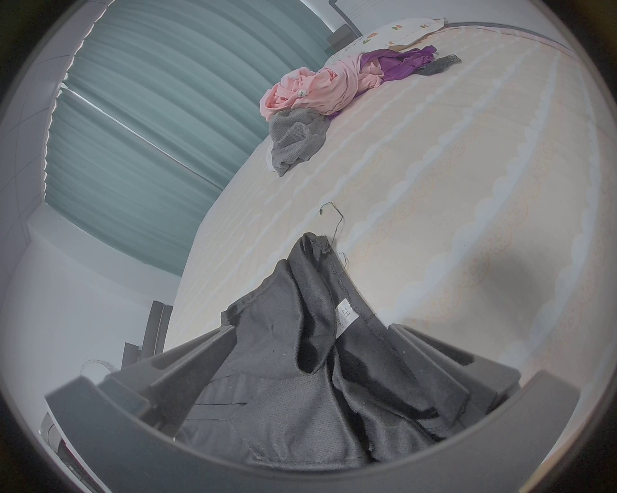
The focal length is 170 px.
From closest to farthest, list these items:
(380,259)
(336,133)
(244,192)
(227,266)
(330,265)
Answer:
(380,259) → (330,265) → (336,133) → (227,266) → (244,192)

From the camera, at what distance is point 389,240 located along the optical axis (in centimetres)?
13.1

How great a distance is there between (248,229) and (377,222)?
0.940 feet

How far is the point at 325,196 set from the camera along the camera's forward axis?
0.711ft

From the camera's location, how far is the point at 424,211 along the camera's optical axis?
0.118m

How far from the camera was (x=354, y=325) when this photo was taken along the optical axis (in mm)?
117

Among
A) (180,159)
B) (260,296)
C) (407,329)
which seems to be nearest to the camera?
(407,329)

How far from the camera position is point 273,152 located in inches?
14.14

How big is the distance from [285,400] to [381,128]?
338 mm

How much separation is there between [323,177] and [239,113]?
1.378 meters

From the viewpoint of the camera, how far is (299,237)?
0.218 meters

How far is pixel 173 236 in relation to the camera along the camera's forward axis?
1.641 meters

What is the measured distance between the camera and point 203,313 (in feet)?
1.163

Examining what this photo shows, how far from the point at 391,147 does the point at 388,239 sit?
0.410 feet

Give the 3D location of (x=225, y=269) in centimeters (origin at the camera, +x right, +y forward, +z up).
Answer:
(-19.2, 36.0, -5.1)

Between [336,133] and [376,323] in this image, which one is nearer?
[376,323]

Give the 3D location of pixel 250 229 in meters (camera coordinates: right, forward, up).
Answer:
(-0.125, 0.349, 0.039)

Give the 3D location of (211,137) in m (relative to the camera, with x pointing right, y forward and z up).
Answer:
(-0.802, 1.111, 0.909)

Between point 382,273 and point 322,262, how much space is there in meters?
0.057

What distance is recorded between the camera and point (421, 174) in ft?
0.430

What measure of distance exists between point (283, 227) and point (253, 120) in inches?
54.42

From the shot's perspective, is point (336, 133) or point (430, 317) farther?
point (336, 133)
